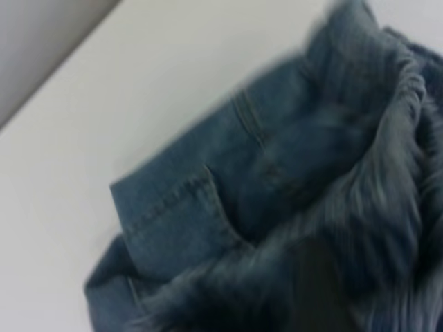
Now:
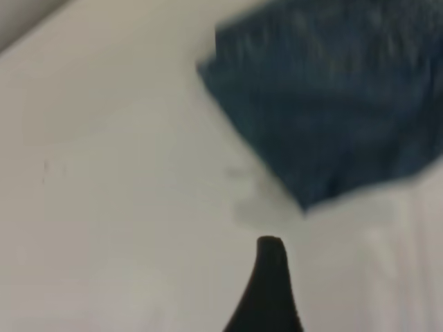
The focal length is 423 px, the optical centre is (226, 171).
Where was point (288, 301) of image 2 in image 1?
on the gripper
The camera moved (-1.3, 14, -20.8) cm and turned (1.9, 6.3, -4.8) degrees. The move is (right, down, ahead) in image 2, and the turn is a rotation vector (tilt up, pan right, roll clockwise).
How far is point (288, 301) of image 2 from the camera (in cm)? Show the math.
Match in image 1: it moves with the camera, so can't triangulate
Depth ≈ 9.2 cm
